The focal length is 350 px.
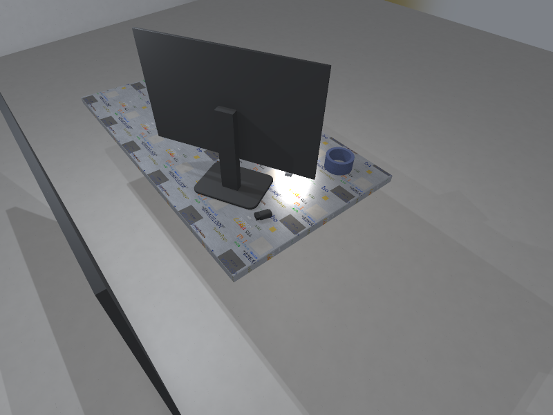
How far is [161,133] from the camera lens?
109.4 centimetres

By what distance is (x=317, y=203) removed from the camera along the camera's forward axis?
1.081m

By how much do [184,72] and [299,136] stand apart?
0.346m

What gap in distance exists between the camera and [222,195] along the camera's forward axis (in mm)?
1079

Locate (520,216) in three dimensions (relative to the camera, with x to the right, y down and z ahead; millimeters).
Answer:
(1440, 55, 2047)

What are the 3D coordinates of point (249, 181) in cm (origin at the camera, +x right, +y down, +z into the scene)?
(-8.9, -8.4, 112.9)

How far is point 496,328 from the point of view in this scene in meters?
1.545

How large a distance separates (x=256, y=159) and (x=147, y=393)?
3.275ft

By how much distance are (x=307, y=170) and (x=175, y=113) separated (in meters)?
0.423

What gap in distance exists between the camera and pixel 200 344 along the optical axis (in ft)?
4.769

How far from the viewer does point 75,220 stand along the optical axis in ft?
6.299

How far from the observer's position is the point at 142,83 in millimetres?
1607

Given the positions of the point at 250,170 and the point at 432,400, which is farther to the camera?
the point at 432,400

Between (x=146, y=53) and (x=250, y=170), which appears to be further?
(x=250, y=170)

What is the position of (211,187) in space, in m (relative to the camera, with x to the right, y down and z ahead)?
(-0.206, -0.065, 1.105)

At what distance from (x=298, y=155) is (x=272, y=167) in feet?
0.325

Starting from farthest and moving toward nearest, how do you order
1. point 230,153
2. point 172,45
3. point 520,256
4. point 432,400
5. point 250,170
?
point 520,256 → point 432,400 → point 250,170 → point 230,153 → point 172,45

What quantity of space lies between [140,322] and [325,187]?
3.338 ft

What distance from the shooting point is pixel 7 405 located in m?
1.273

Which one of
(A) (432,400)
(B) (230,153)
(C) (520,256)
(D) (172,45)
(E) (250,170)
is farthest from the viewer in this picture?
(C) (520,256)

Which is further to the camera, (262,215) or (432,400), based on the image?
(432,400)

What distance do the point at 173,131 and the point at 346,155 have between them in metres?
0.582

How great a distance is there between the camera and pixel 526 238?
6.319 ft
